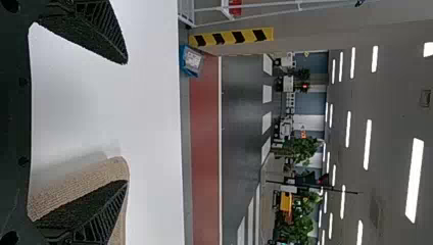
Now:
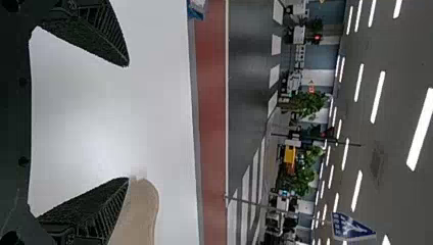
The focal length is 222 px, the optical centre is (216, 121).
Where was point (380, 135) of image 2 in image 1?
[375, 182]
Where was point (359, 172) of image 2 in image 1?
[359, 222]
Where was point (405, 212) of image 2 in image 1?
out of view
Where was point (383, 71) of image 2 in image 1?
[369, 120]
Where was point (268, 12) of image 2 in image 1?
[257, 65]
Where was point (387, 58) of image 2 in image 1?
[372, 109]
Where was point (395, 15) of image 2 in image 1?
[373, 70]
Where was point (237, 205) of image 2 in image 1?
out of view
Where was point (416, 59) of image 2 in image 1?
[397, 110]
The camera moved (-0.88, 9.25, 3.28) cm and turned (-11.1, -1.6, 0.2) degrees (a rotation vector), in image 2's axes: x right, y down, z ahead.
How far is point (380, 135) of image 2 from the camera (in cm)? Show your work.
In image 1: (375, 182)
Lens distortion: small
Corrected for the turn = (375, 182) rotated by (11.1, 1.6, -0.2) degrees = (379, 138)
Parallax in y = 138 − 135 = 3 px, too small to triangulate
Depth ≈ 501.7 cm
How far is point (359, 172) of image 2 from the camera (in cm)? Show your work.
In image 1: (359, 222)
Lens distortion: small
Corrected for the turn = (359, 222) rotated by (11.1, 1.6, -0.2) degrees = (358, 175)
Parallax in y = 175 − 172 = 3 px, too small to triangulate
Depth ≈ 621.4 cm
